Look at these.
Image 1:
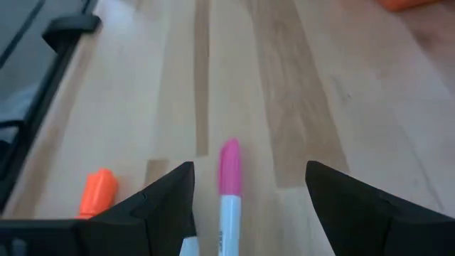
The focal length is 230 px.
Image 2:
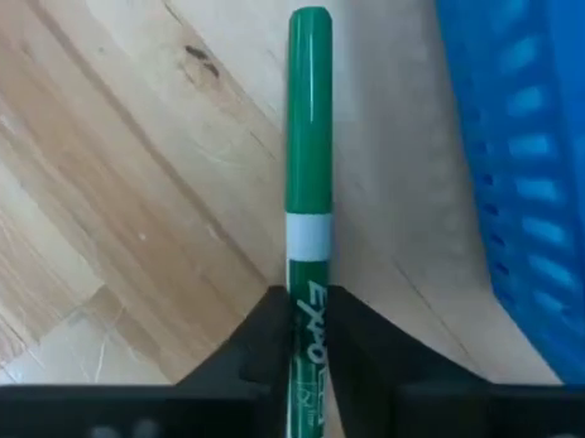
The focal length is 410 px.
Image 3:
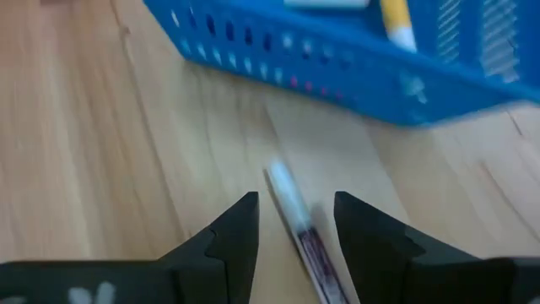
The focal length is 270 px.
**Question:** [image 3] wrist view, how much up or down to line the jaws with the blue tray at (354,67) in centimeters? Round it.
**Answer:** up by 5cm

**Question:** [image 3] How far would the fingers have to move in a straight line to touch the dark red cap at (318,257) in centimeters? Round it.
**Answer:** 3cm

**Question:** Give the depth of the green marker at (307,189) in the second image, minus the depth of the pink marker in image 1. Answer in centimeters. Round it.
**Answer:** -5cm

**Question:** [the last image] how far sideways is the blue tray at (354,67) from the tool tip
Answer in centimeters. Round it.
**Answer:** right by 2cm

